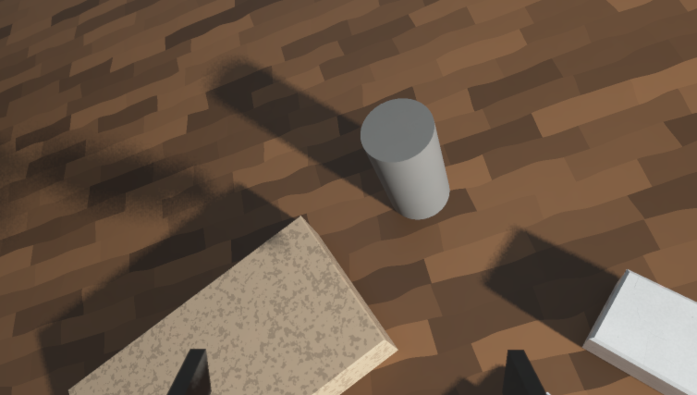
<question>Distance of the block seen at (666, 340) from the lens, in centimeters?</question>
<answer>The block seen at (666, 340) sits about 18.1 cm away.</answer>
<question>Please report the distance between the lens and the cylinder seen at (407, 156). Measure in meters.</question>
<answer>The cylinder seen at (407, 156) sits about 0.203 m away.</answer>
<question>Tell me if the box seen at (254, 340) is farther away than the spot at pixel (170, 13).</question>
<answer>nope</answer>
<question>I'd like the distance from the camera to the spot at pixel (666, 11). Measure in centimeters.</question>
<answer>Looks like 26.9 cm.</answer>
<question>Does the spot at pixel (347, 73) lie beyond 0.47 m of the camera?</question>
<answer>nope</answer>
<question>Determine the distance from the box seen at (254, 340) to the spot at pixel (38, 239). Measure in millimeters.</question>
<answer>Estimated: 206 mm.</answer>
